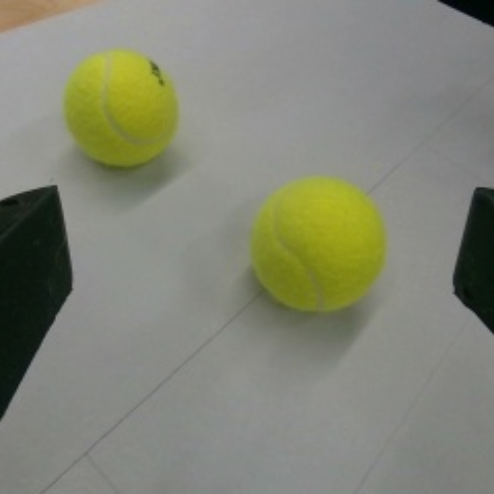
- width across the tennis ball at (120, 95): 61 mm
